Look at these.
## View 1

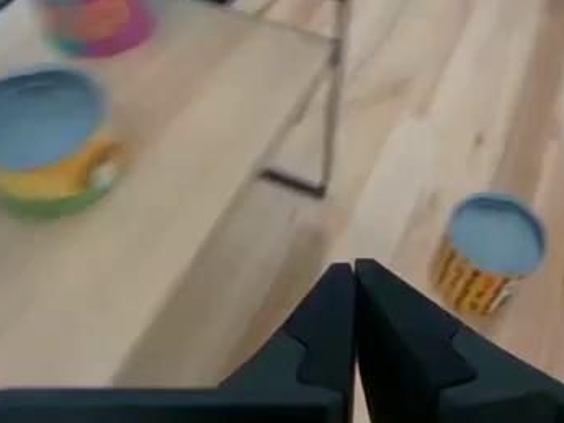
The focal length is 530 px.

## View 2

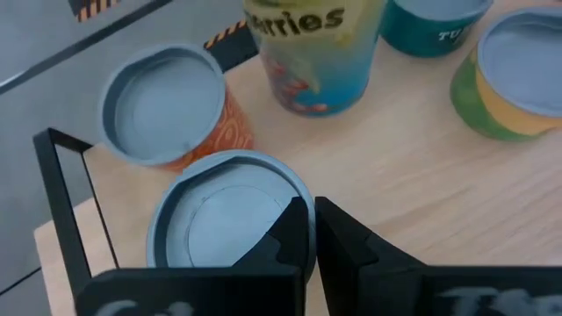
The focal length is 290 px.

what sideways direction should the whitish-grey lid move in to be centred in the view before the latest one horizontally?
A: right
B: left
B
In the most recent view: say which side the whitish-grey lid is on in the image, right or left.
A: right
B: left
B
